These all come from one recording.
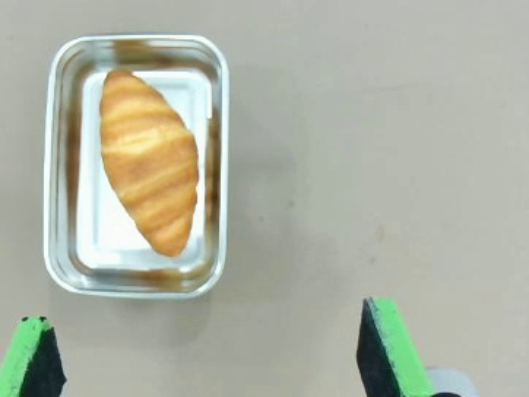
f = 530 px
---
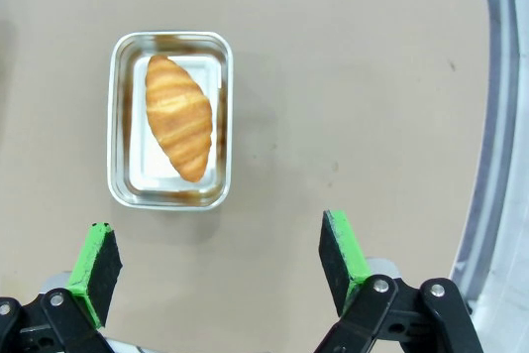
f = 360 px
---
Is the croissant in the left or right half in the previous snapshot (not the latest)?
left

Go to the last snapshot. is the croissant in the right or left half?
left

